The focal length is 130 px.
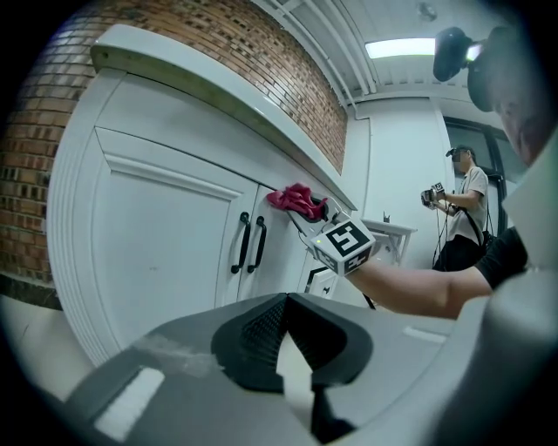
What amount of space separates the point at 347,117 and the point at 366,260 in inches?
95.21

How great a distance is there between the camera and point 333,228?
0.216 meters

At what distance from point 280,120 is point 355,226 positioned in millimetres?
230

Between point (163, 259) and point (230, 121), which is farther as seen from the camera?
point (230, 121)

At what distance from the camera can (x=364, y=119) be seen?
57.57 inches

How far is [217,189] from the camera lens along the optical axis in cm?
19.9

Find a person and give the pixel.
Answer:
(458,209)

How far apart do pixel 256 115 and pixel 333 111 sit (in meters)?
1.798

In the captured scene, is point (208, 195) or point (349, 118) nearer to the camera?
point (208, 195)

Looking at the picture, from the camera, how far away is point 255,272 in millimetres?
286

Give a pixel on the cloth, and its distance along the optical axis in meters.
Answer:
[298,201], 0.268 meters

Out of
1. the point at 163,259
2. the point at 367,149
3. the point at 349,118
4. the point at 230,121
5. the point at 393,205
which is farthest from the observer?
the point at 349,118

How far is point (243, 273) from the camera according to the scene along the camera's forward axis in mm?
262

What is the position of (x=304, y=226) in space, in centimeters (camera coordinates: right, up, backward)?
(4.4, -0.1, -26.5)

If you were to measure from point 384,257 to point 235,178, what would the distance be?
1.102 m

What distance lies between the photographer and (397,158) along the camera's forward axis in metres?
1.215

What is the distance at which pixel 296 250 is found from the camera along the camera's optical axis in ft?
1.273

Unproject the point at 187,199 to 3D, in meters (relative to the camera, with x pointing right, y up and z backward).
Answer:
(-0.143, 0.040, -0.170)

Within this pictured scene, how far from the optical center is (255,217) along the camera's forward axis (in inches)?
10.28
